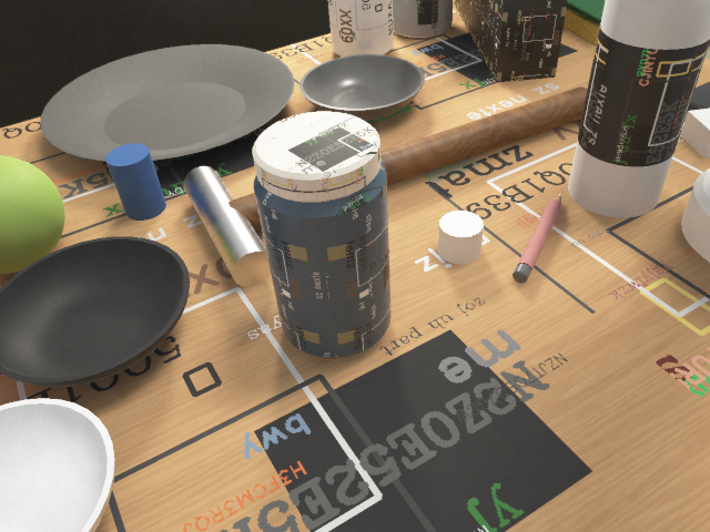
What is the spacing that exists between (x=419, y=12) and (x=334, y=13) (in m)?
0.094

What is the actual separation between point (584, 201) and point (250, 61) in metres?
0.347

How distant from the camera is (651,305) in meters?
0.356

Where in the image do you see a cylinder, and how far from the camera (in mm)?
(137, 181), 426 mm

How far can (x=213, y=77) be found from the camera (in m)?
0.604

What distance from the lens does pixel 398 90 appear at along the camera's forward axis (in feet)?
1.834

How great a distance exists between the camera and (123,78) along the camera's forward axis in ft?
1.966

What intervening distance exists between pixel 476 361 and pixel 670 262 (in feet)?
0.482

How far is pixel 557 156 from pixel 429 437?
26.9 centimetres

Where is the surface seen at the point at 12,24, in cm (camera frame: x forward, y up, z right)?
(68.7, 26.6, -37.7)

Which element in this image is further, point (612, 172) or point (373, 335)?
point (612, 172)

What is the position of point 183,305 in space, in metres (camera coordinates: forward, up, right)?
(0.340, -0.021, -0.093)

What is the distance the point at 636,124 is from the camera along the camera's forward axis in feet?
1.219

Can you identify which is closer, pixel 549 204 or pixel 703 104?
pixel 549 204

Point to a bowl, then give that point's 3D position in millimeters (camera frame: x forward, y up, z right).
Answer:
[363,85], at (574, 166, 8)

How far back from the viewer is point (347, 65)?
577 mm

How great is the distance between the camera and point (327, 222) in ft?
0.895

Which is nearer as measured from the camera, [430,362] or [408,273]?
[430,362]

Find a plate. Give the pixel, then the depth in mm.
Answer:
[169,101], 577 mm

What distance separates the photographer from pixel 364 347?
1.096 feet
